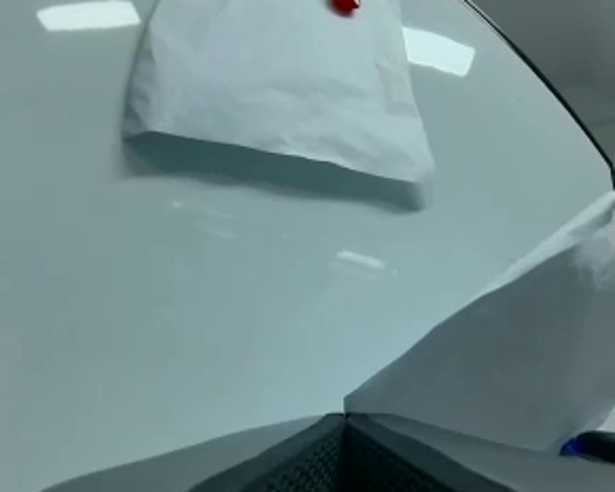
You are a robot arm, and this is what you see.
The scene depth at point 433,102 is 26.5 cm.
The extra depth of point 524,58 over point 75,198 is 26.1 cm.
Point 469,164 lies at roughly 26.3 cm from the camera.
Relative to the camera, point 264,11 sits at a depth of 21.4 cm.
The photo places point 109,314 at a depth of 13.8 cm.
